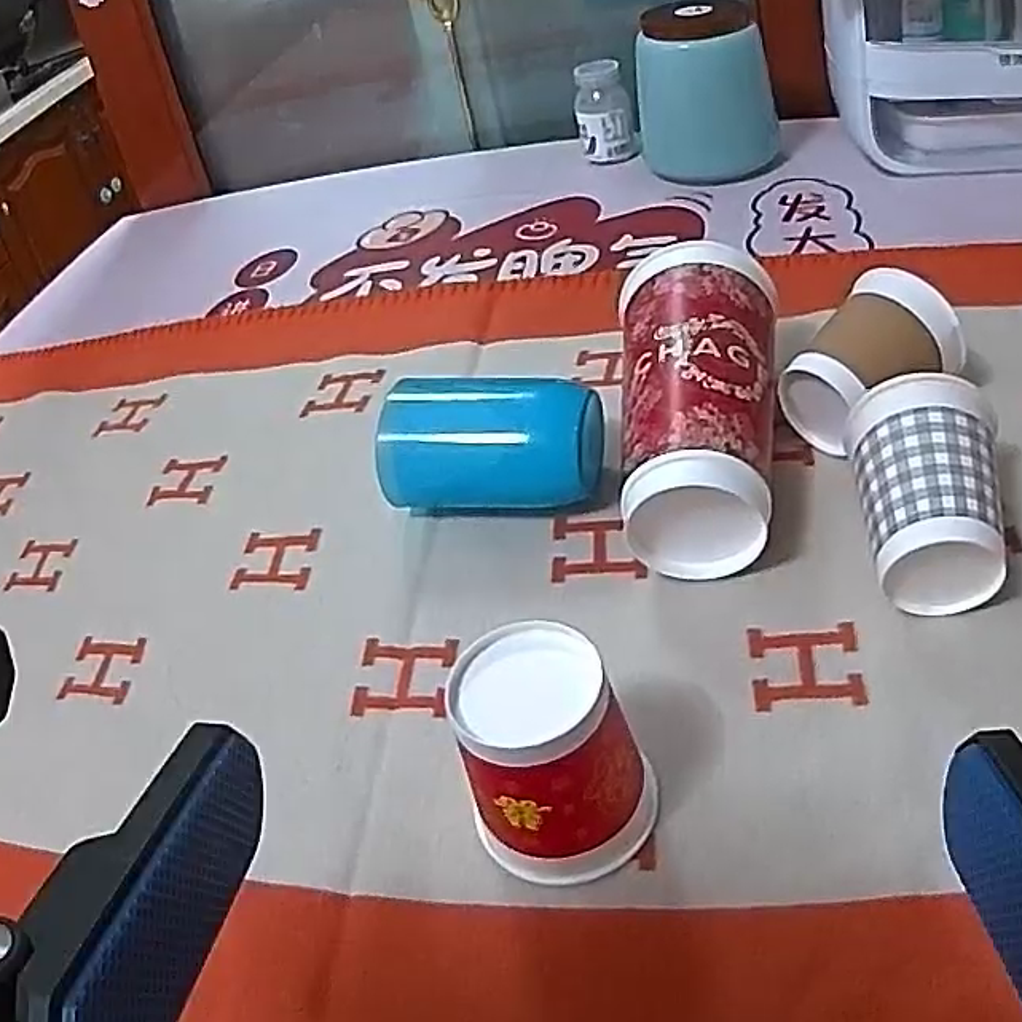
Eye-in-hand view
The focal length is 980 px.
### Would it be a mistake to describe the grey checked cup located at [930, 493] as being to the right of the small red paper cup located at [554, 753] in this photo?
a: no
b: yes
a: no

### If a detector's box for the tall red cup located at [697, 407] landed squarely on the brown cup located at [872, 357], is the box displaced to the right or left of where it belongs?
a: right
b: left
a: right

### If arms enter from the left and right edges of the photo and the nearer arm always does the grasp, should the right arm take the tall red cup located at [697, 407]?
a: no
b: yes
b: yes

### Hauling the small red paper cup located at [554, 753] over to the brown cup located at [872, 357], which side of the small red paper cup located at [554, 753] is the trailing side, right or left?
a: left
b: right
a: left

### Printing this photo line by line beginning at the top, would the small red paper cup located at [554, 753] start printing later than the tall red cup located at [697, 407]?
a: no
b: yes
b: yes

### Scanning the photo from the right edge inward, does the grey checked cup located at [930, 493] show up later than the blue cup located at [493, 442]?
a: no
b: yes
a: no

